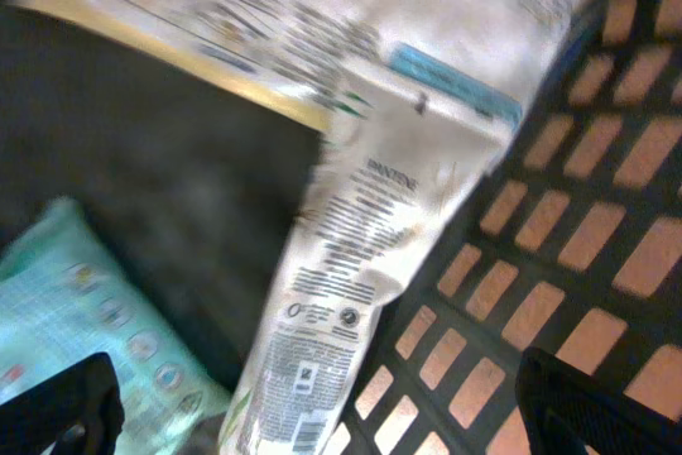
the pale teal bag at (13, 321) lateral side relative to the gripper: left
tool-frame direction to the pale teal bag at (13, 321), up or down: down
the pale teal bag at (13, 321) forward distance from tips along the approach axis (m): 0.060
